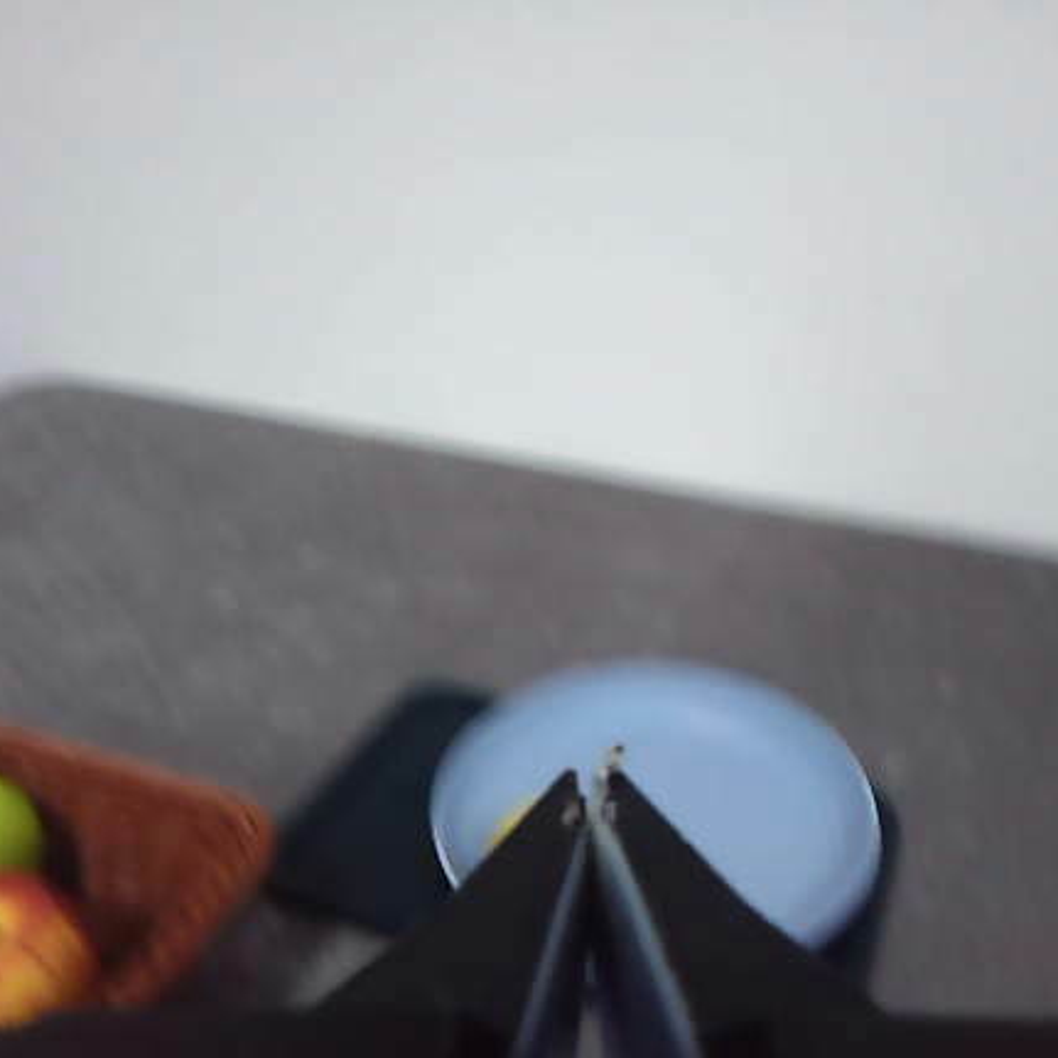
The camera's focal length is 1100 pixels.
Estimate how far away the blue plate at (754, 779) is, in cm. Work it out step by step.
True size ≈ 19.8 cm
Opposite edges: (449, 751), (877, 828)
Size in pixels = sqrt((877 - 449)^2 + (828 - 751)^2) = 435 px
Distance = focal length * true size / size in pixels = 1100 * 19.8 / 435 = 50.1 cm
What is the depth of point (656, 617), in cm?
68.2
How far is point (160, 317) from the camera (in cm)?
93.8
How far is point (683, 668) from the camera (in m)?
0.637
